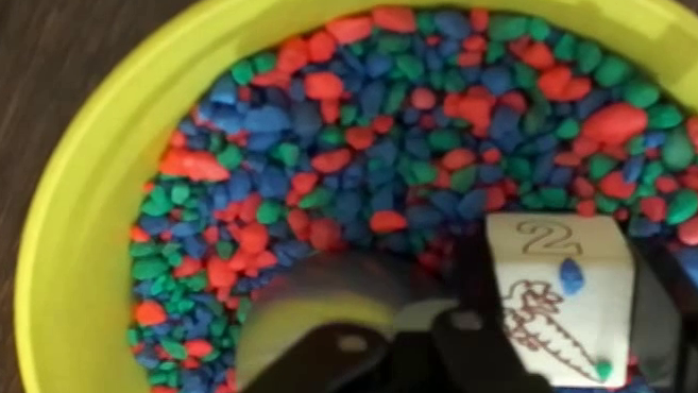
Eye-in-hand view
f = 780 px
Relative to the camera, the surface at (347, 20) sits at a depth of 17 cm.
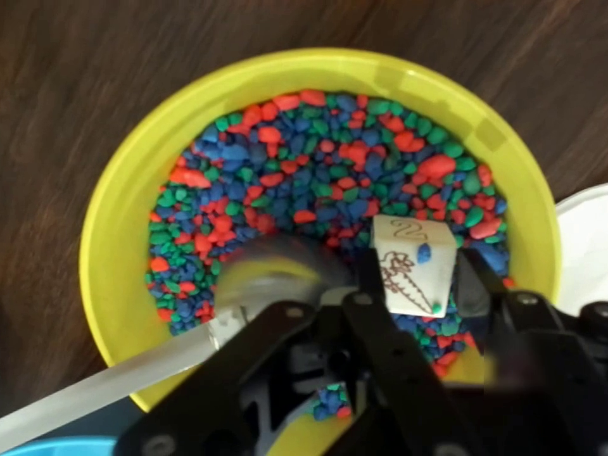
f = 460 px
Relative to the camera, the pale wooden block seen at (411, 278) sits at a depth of 17 cm.
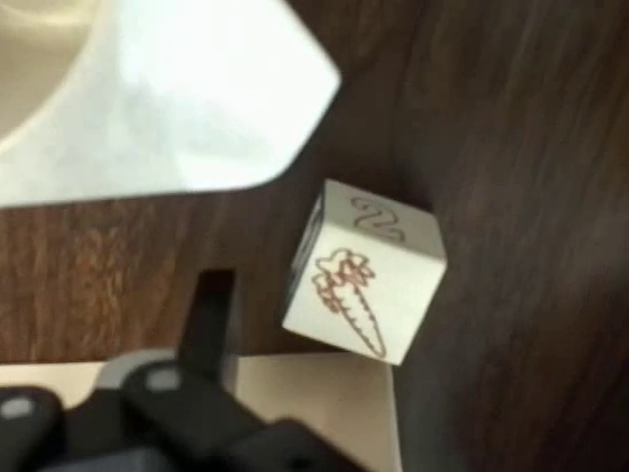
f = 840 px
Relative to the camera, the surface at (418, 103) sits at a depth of 20 cm.
